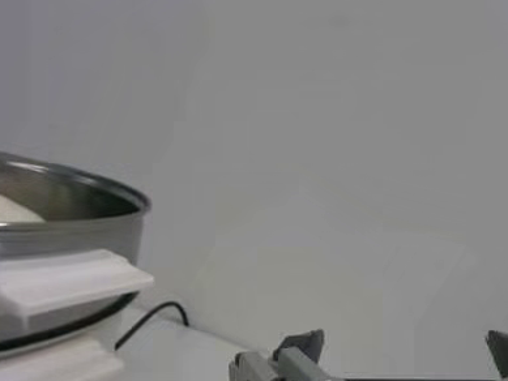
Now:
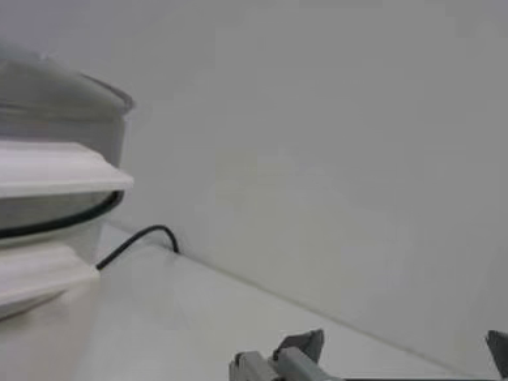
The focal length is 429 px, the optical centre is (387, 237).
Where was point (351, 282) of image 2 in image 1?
[356, 344]
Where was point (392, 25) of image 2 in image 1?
[379, 106]
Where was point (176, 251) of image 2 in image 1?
[187, 324]
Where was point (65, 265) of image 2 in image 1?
[92, 360]
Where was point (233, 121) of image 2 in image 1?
[237, 199]
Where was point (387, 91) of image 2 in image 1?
[378, 165]
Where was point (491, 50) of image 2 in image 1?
[470, 122]
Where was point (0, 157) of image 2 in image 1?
[43, 274]
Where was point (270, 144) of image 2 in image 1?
[273, 218]
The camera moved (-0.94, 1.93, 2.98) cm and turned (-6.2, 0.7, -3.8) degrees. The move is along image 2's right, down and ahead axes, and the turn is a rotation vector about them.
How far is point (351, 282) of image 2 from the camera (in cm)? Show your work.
In image 1: (356, 344)
Lens distortion: small
With the camera's turn undone = (356, 344) rotated by (6.2, -0.7, 3.8) degrees = (346, 294)
Shift in y = 294 − 282 = 12 px
Pixels from centre = 294 − 237 = 57 px
Depth = (focal length × move down − pixels from centre × move ahead) / shift = (429 × 1.93 − 57 × 2.98) / 12 = (827.97 − 169.86) / 12 = 658.11 / 12 = 54.8 cm
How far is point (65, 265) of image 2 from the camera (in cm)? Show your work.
In image 1: (92, 360)
Lens distortion: small
With the camera's turn undone = (92, 360) rotated by (6.2, -0.7, 3.8) degrees = (85, 292)
Shift in y = 292 − 265 = 27 px
Pixels from centre = 292 − 237 = 55 px
Depth = (focal length × move down − pixels from centre × move ahead) / shift = (429 × 1.93 − 55 × 2.98) / 27 = (827.97 − 163.9) / 27 = 664.07 / 27 = 24.6 cm
